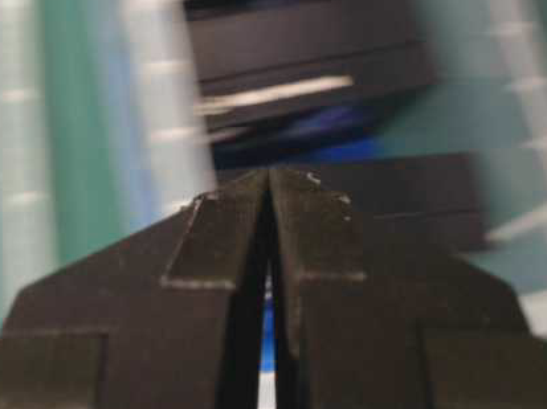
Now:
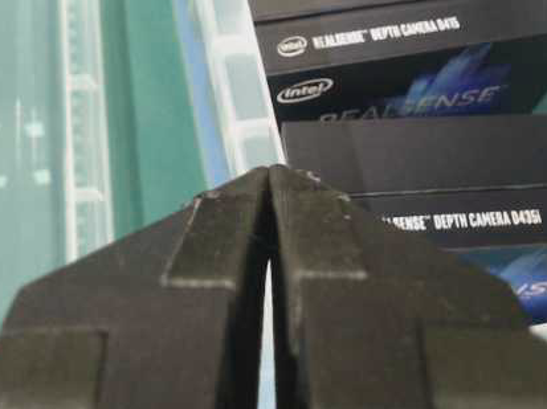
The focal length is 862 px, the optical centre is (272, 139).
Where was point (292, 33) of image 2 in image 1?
[214, 94]
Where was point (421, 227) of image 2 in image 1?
hidden
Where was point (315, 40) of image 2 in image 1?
[232, 99]
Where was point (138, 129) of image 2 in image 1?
[66, 133]
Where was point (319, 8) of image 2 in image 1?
[235, 70]
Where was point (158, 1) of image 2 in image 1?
[76, 10]
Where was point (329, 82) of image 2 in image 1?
[241, 129]
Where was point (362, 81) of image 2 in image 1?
[266, 126]
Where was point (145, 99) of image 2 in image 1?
[70, 105]
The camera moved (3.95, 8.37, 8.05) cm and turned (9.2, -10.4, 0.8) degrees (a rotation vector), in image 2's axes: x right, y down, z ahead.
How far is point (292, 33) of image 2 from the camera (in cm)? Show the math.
Match in image 1: (214, 94)
Lens distortion: small
With the camera's turn undone = (214, 94) rotated by (-9.2, 10.4, -0.8) degrees = (372, 233)
Shift in y = 233 - 33 = 200 px
Pixels from centre = 233 - 139 = 94 px
Depth = (focal length × move down - pixels from centre × move ahead) / shift = (862 × 8.37 - 94 × 8.05) / 200 = (7214.94 - 756.7) / 200 = 6458.24 / 200 = 32.3 cm
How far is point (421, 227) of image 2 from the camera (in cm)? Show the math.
Match in image 1: hidden, so can't triangulate
Depth ≈ 29.1 cm
